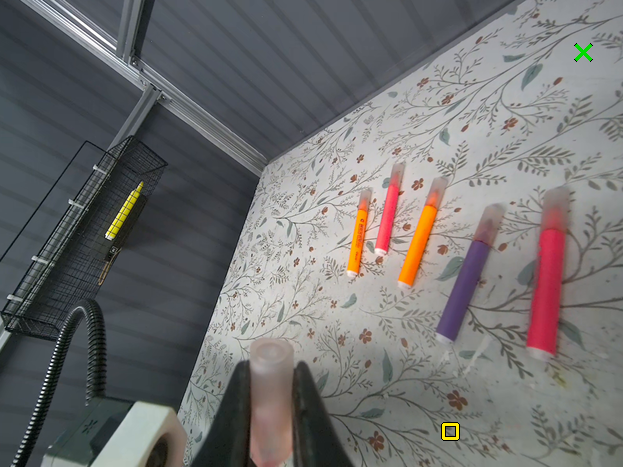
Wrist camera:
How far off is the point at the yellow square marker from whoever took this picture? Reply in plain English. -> The camera is separated from the point at the yellow square marker by 24.4 cm.
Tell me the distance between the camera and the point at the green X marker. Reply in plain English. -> The point at the green X marker has a depth from the camera of 30.7 cm.
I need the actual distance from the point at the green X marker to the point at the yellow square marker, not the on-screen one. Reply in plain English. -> The actual distance between the point at the green X marker and the point at the yellow square marker is close to 36.9 cm.
